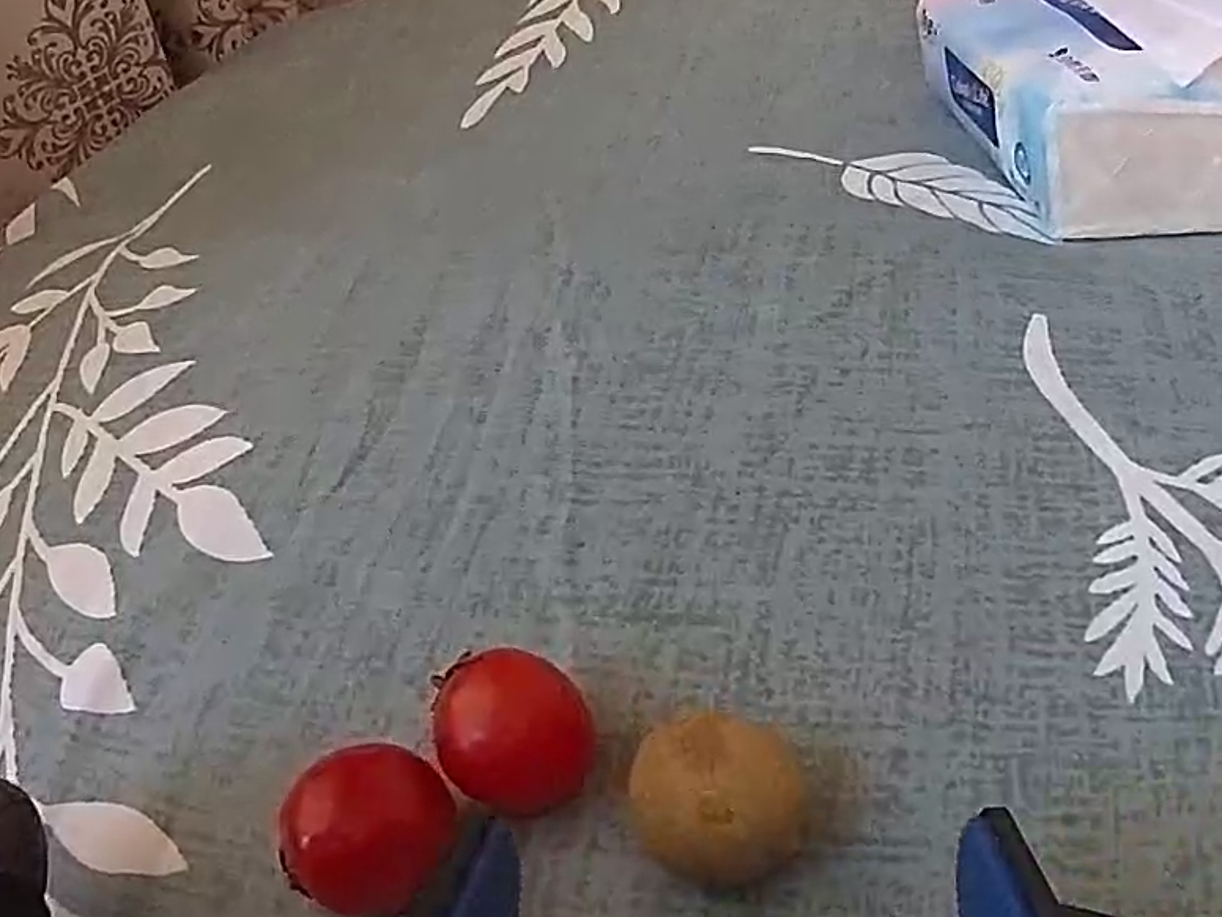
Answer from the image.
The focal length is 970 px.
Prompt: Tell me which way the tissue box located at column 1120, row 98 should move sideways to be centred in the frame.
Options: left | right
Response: left

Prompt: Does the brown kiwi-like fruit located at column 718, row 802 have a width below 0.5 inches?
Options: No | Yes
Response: No

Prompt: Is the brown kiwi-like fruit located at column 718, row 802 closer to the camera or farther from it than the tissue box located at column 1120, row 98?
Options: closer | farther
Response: closer

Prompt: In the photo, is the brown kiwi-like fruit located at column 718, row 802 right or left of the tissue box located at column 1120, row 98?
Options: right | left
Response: left

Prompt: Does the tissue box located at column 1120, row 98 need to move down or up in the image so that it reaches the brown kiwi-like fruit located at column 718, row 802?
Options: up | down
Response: down

